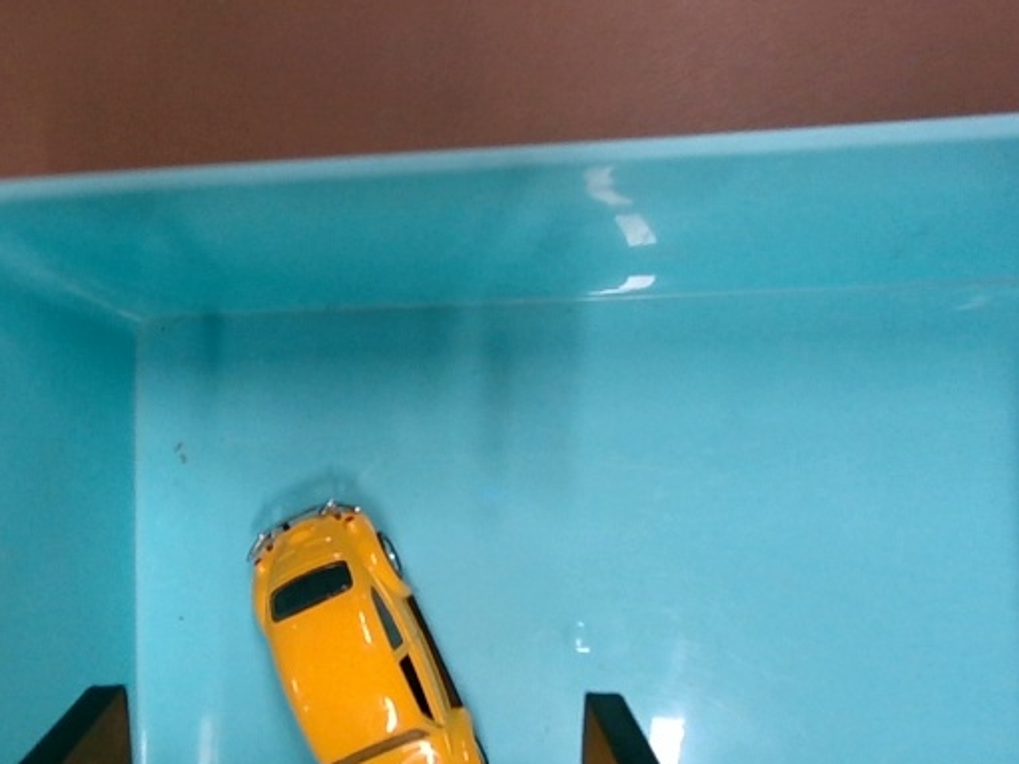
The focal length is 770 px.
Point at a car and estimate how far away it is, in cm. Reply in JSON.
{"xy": [371, 683], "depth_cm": 22.2}
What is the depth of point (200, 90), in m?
0.272
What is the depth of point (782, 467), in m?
0.243
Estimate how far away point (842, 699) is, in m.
0.237
